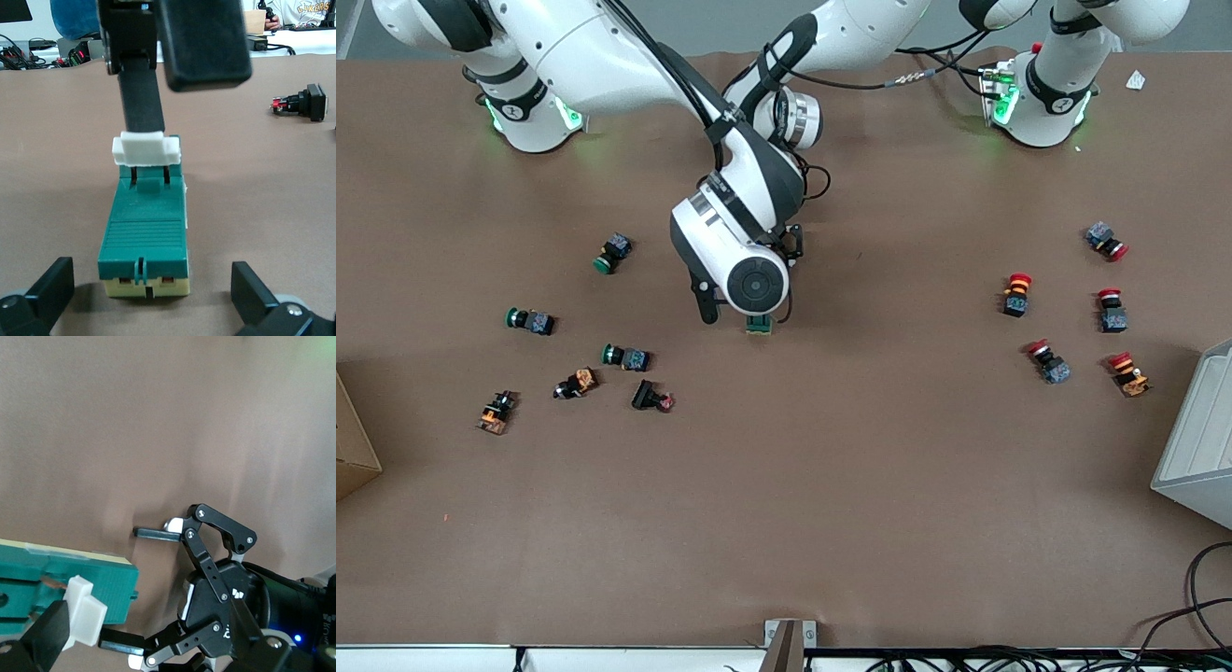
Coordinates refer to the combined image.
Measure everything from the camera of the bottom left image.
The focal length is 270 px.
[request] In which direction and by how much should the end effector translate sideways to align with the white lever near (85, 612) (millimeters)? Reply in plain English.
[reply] Close to 34 mm to the left.
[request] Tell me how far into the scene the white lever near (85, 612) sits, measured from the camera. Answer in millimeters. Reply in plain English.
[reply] Somewhere near 148 mm.
